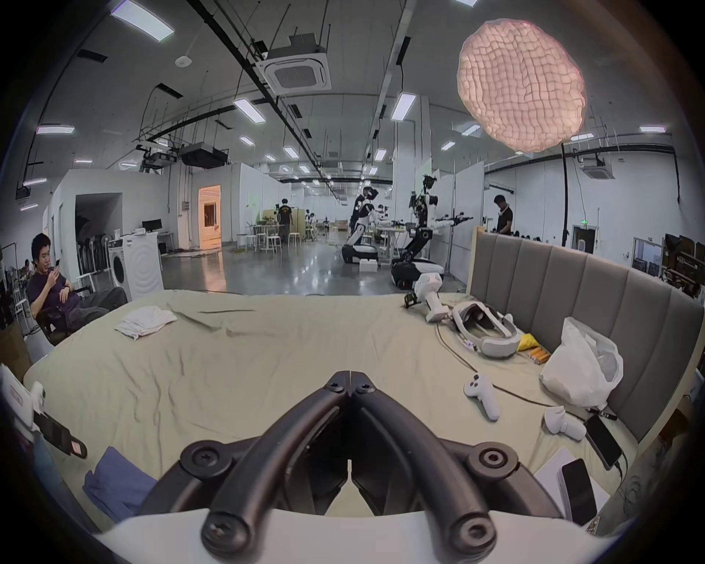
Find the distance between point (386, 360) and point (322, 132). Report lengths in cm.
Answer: Roughly 770.4 centimeters.
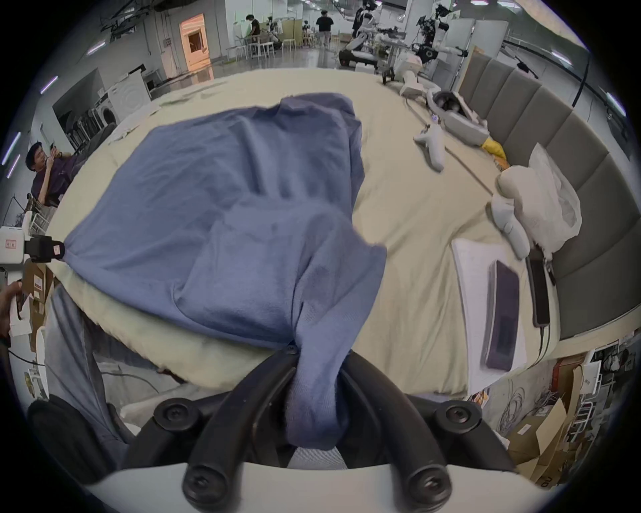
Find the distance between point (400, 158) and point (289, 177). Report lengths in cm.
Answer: Roughly 20.8 centimeters.
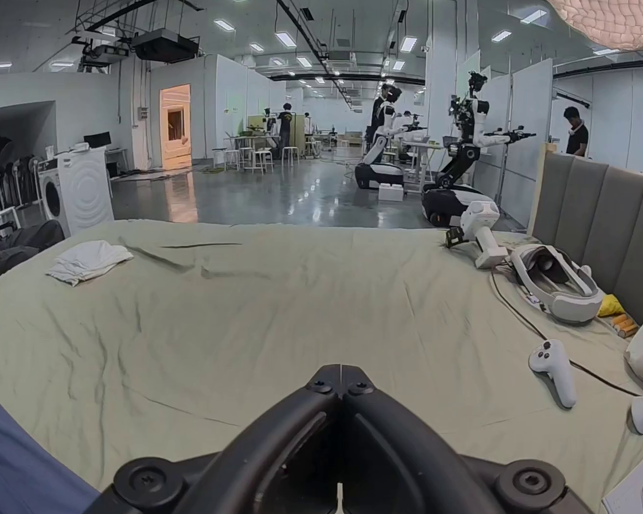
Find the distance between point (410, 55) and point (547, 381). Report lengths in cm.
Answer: Roughly 744.6 centimeters.
